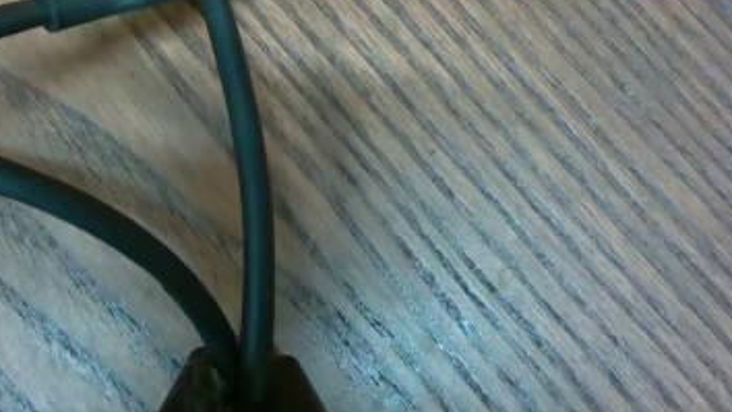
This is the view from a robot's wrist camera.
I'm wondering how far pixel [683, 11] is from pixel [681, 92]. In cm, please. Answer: 1.5
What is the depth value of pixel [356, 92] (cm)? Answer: 11.0
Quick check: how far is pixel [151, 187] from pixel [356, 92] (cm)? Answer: 3.6
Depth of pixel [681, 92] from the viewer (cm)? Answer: 12.0
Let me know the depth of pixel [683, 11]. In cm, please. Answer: 12.2
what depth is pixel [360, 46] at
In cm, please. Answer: 11.1
